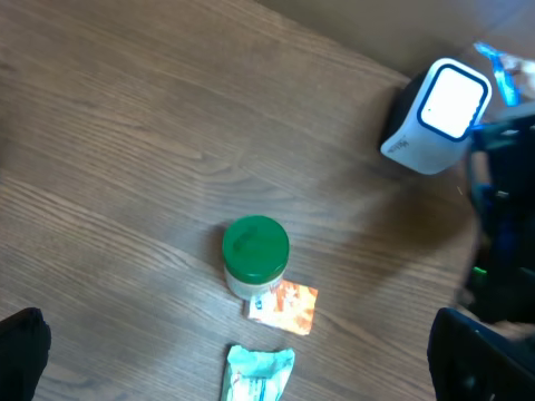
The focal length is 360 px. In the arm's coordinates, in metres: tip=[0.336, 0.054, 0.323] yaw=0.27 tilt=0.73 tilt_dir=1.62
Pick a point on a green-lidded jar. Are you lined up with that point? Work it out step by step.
Green-lidded jar: pixel (255, 243)
Where the gripper would land if it went straight down: (163, 302)
Gap right in the picture ≈ 0.082 m
Gap up in the picture ≈ 0.058 m
Picture right, in the arm's axes = (cos(yaw), sin(yaw)) = (cos(0.27), sin(0.27)) = (0.964, 0.267)
Picture up, in the arm's axes = (-sin(yaw), cos(yaw)) = (-0.267, 0.964)
Move = gap right × picture right + gap up × picture up = 0.082 × (0.964, 0.267) + 0.058 × (-0.267, 0.964) = (0.064, 0.078) m
Target = tip + move = (0.336, 0.054) + (0.064, 0.078) = (0.400, 0.132) m
Length of the move = √(0.064² + 0.078²) = 0.101 m
Lined up (within 0.02 m)? 0.101 ≥ 0.02, so no
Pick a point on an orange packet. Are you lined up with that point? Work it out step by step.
Orange packet: pixel (280, 307)
Where the gripper would land if it went straight down: (163, 302)
Gap right in the picture ≈ 0.128 m
Gap up in the picture ≈ -0.004 m
Picture right, in the arm's axes = (cos(yaw), sin(yaw)) = (cos(0.27), sin(0.27)) = (0.964, 0.267)
Picture up, in the arm's axes = (-sin(yaw), cos(yaw)) = (-0.267, 0.964)
Move = gap right × picture right + gap up × picture up = 0.128 × (0.964, 0.267) + (-0.004) × (-0.267, 0.964) = (0.124, 0.030) m
Target = tip + move = (0.336, 0.054) + (0.124, 0.030) = (0.460, 0.084) m
Length of the move = √(0.124² + 0.030²) = 0.128 m
Lined up (within 0.02 m)? 0.128 ≥ 0.02, so no
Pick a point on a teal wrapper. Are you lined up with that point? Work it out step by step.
Teal wrapper: pixel (258, 372)
Where the gripper would land if it went straight down: (163, 302)
Gap right in the picture ≈ 0.103 m
Gap up in the picture ≈ -0.071 m
Picture right, in the arm's axes = (cos(yaw), sin(yaw)) = (cos(0.27), sin(0.27)) = (0.964, 0.267)
Picture up, in the arm's axes = (-sin(yaw), cos(yaw)) = (-0.267, 0.964)
Move = gap right × picture right + gap up × picture up = 0.103 × (0.964, 0.267) + (-0.071) × (-0.267, 0.964) = (0.118, -0.041) m
Target = tip + move = (0.336, 0.054) + (0.118, -0.041) = (0.454, 0.013) m
Length of the move = √(0.118² + (-0.041)²) = 0.125 m
Lined up (within 0.02 m)? 0.125 ≥ 0.02, so no
